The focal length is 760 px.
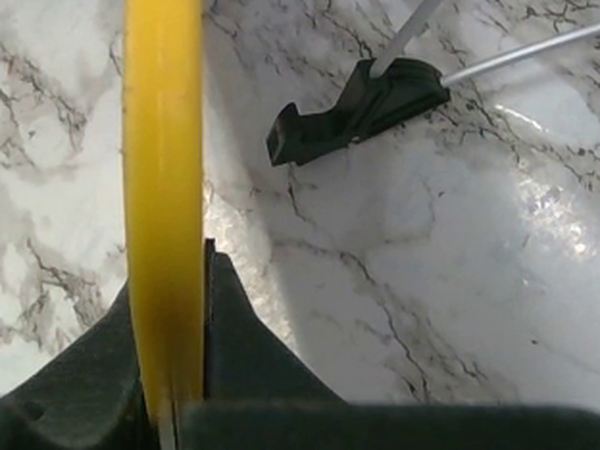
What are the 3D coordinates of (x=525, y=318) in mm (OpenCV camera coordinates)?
(79, 33, 280)

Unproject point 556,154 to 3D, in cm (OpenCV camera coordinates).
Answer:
(9.4, -2.6, 28.8)

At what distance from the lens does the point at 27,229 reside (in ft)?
1.233

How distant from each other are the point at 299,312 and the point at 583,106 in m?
0.134

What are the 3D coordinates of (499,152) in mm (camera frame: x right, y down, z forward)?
(75, -28, 296)

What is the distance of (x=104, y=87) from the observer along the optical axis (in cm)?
37.7

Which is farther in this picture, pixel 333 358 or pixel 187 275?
pixel 333 358

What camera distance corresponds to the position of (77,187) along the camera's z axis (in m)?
0.369

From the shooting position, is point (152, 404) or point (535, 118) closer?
point (152, 404)

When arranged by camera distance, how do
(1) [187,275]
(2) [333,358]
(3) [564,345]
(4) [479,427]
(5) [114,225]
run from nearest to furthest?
(4) [479,427] < (1) [187,275] < (3) [564,345] < (2) [333,358] < (5) [114,225]

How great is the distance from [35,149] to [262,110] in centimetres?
13.2

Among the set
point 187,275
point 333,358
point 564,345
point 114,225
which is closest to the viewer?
point 187,275

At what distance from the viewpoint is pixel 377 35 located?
0.326 m

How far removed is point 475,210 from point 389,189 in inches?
1.38

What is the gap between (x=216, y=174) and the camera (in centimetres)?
34.0

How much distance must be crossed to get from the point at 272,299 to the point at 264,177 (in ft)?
0.175

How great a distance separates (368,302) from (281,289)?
3.7cm

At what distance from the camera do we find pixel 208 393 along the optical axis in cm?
8.3

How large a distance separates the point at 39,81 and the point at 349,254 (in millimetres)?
204

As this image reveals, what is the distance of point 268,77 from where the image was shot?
0.342m

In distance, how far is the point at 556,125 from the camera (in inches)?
11.42

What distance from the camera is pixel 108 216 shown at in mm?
358

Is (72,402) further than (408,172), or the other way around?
(408,172)
